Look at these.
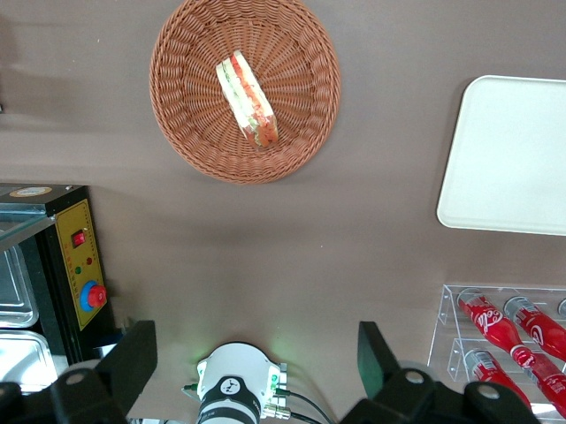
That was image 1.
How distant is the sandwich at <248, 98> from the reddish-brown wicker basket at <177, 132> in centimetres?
15.1 cm.
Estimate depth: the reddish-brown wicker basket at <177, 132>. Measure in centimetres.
56.5 cm.
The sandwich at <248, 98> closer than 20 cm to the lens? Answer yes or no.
No.
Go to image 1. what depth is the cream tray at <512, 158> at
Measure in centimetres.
59.4 cm.
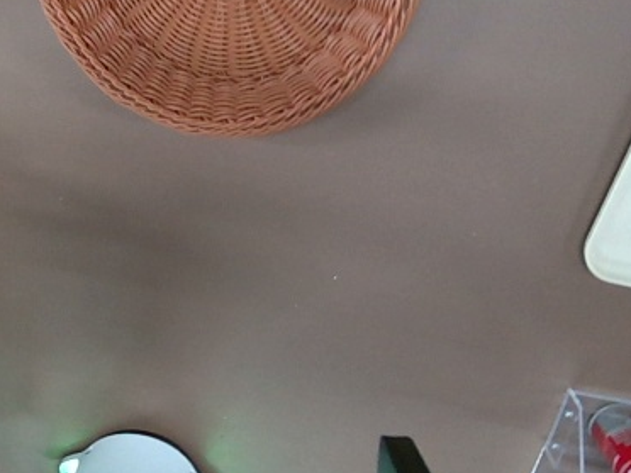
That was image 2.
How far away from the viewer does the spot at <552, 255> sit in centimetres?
62.2 cm.
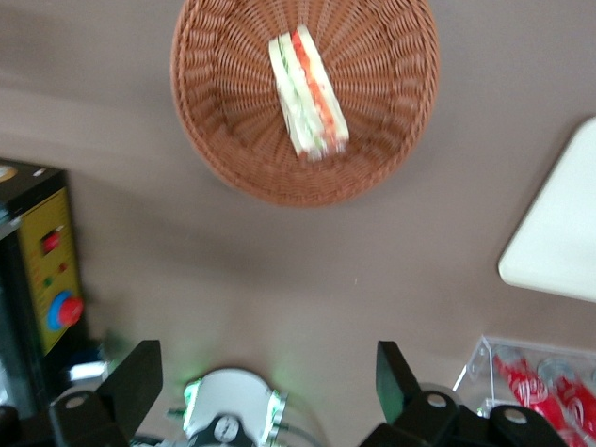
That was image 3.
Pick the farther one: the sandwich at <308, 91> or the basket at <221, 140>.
The basket.
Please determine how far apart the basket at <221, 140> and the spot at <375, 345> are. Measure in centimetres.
44.5 cm.
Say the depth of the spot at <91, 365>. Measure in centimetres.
59.9 cm.
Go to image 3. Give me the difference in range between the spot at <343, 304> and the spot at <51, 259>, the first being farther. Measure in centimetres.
11.5 cm.
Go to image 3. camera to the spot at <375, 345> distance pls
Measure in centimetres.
65.4 cm.
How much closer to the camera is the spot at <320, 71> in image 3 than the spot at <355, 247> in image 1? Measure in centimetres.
28.7 cm.
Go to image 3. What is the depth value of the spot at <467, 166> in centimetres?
49.6 cm.
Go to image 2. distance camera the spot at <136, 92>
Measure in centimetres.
51.5 cm.
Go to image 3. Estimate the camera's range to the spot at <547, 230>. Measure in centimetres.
53.5 cm.
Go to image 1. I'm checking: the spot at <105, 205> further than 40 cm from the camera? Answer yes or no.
Yes.
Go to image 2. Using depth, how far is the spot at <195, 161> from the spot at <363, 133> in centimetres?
15.2 cm.
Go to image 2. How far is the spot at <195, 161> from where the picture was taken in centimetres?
59.0 cm.
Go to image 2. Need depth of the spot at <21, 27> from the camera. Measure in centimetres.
53.9 cm.
